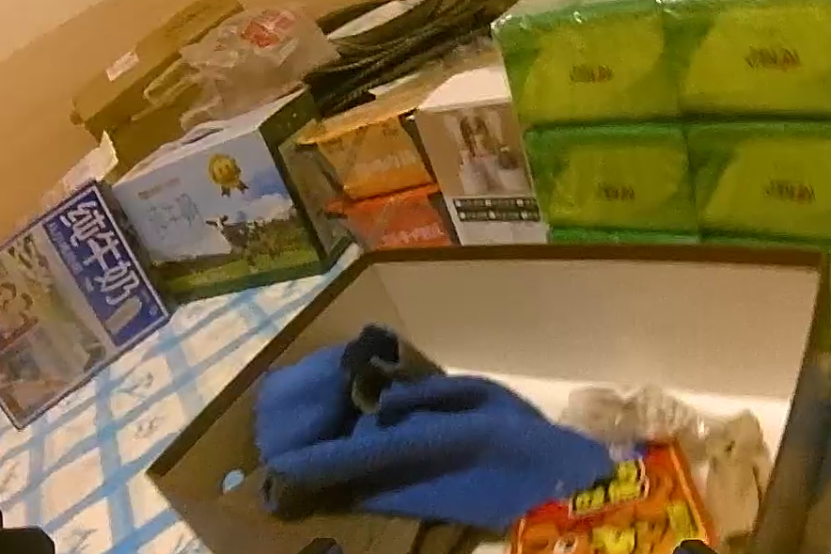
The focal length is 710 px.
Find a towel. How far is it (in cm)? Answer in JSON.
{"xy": [416, 449], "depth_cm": 40.4}
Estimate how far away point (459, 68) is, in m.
1.170
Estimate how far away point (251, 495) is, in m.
0.411
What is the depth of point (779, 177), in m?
0.410
